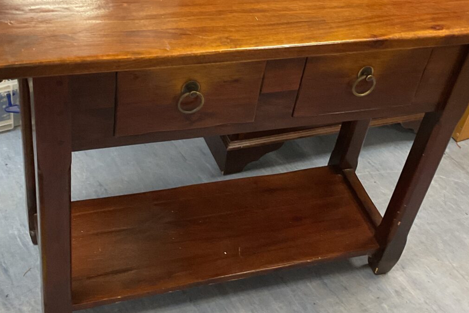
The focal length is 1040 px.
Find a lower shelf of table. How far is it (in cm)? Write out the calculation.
Pixel: (214, 234)
Endpoints: (71, 256), (372, 207)
Span in the image = √((372 − 71)² + (256 − 207)²) = 305 px
True span ≈ 72.2 cm
Depth = focal length × true span / span in the image = 1040 × 72.2 / 305 = 246.2 cm
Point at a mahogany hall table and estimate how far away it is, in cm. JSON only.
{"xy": [226, 79], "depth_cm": 197.9}
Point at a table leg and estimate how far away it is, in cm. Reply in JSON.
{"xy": [54, 199], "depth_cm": 201.5}
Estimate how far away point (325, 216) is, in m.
2.583
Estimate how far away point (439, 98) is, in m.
2.237
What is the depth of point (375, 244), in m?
2.527
